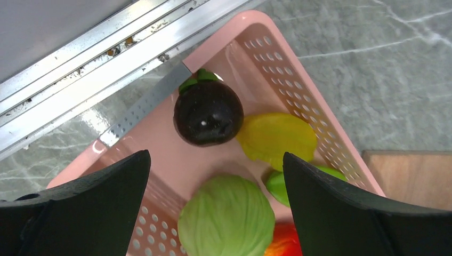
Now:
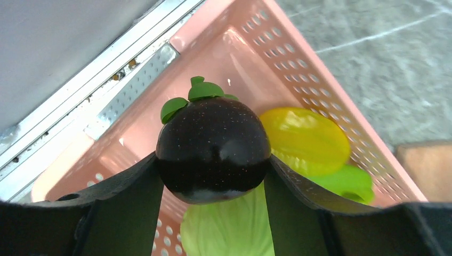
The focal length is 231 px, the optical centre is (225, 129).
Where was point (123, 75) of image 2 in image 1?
[119, 51]
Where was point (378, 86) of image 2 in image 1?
[356, 95]
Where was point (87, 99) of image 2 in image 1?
[78, 71]
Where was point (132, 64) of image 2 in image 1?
[129, 42]
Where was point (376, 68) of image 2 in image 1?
[356, 79]
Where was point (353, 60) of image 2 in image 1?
[338, 69]
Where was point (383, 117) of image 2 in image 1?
[356, 124]
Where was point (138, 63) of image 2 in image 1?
[135, 42]
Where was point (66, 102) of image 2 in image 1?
[55, 71]
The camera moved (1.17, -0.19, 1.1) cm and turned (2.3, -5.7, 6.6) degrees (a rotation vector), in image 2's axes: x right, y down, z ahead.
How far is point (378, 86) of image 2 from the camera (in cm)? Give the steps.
Same point in image 1: (356, 95)
Lens distortion: small
Without the rotation = (356, 95) rotated by (-2.3, 5.7, -6.6) degrees = (383, 86)
Shift in x = 383 − 378 = 5 px, too small to triangulate
Estimated depth ≈ 25.7 cm
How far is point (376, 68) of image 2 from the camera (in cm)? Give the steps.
Same point in image 1: (356, 79)
Lens distortion: small
Without the rotation = (356, 79) rotated by (-2.3, 5.7, -6.6) degrees = (380, 69)
Shift in x = 380 − 376 = 4 px, too small to triangulate
Estimated depth ≈ 25.2 cm
